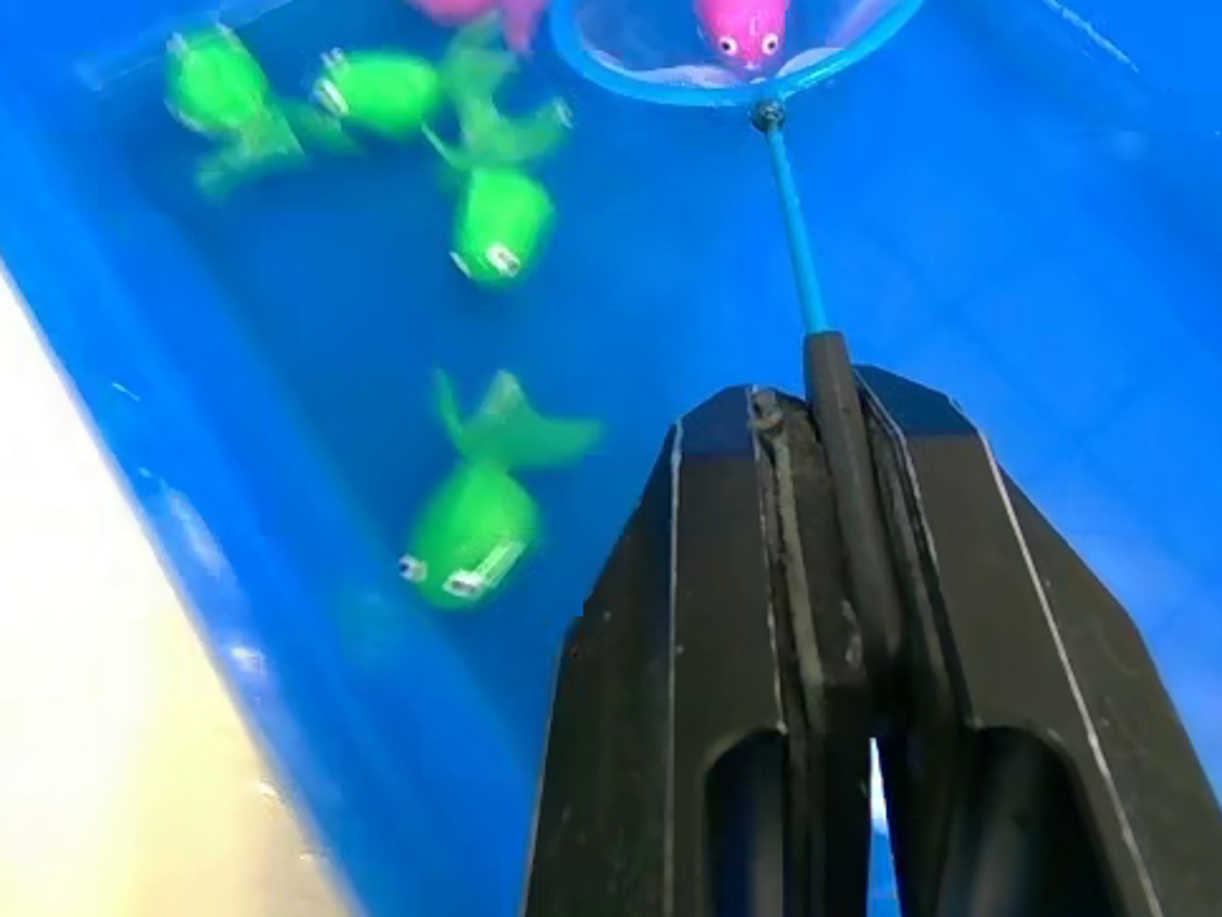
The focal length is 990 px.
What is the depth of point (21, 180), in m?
0.14
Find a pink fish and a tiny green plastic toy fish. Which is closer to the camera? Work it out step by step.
Pink fish: pixel (741, 3), depth ≈ 17.8 cm
Tiny green plastic toy fish: pixel (478, 524), depth ≈ 15.4 cm
Compare the depths: 15.4 < 17.8
Closer to the camera: tiny green plastic toy fish
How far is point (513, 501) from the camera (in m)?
0.16
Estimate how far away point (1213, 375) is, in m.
0.19
